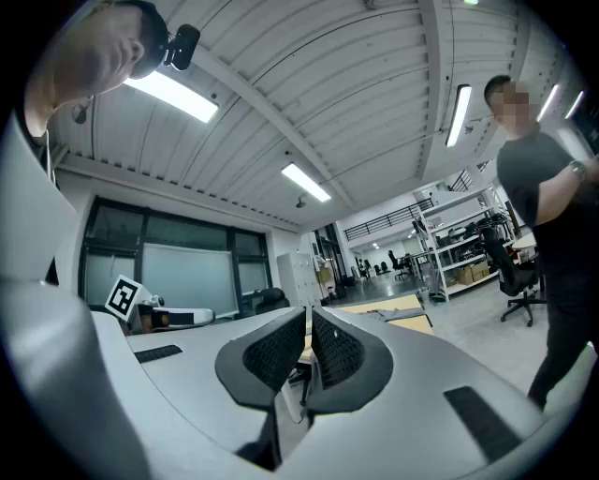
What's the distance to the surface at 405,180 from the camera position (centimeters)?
301.8 centimeters
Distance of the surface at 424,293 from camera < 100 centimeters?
No
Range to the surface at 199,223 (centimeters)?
241.8 centimeters
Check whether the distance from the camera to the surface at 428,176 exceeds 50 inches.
Yes
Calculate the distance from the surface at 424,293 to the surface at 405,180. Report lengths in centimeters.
274.6 centimeters
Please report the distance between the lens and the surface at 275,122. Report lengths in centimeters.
121.8 centimeters
